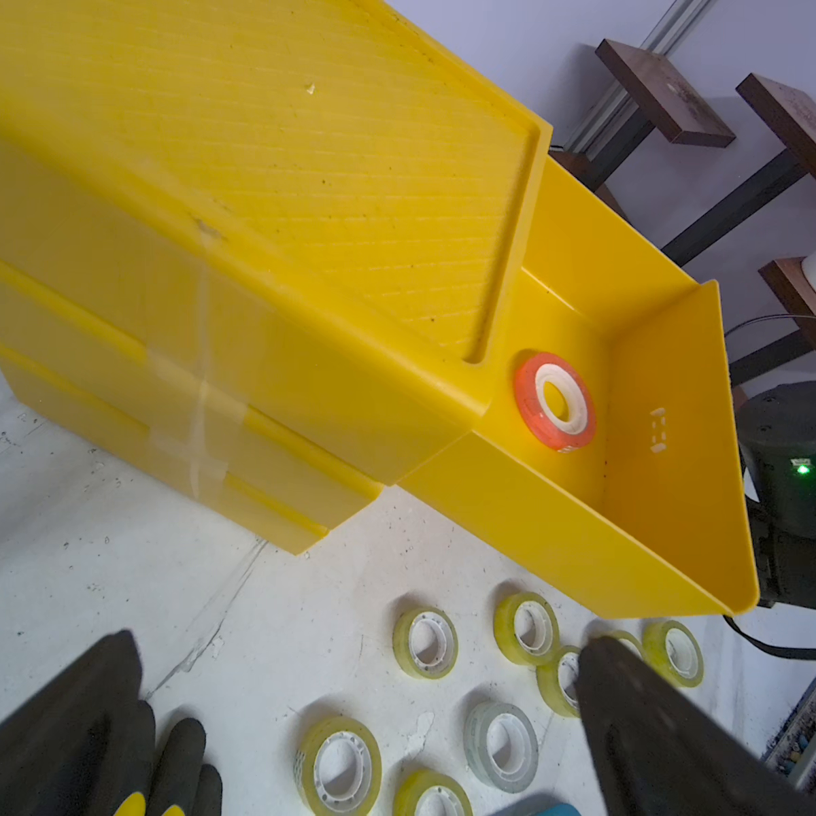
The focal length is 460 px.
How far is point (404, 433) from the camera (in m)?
0.155
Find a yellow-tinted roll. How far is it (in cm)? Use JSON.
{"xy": [671, 650], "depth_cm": 39.3}
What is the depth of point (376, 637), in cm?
31.9
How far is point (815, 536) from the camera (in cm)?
23.0
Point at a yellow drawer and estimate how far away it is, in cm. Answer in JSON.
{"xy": [200, 423], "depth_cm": 20.7}
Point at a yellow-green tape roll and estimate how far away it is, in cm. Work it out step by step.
Position in the image: (336, 763)
Edge pixels: (294, 766), (381, 766)
Size in pixels = 381 - 294 = 87 px
Real size ≈ 5.1 cm
Depth = focal length × real size / size in pixels = 460 × 5.1 / 87 = 27.0 cm
